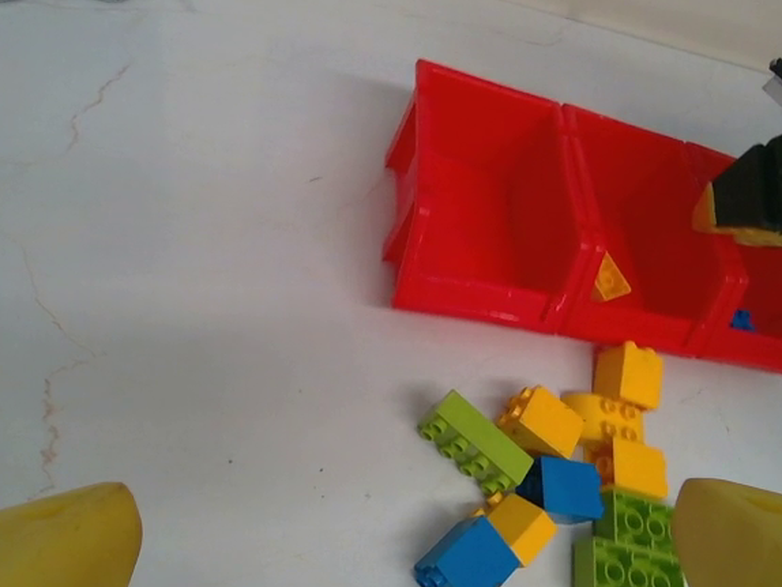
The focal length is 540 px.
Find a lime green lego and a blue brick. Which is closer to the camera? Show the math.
Lime green lego: at (466, 439), depth: about 30.7 cm
Blue brick: at (466, 568), depth: about 27.1 cm
Comparison: 27.1 < 30.7
Answer: blue brick
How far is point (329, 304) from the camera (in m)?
0.354
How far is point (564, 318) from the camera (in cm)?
35.7
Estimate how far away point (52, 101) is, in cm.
35.9
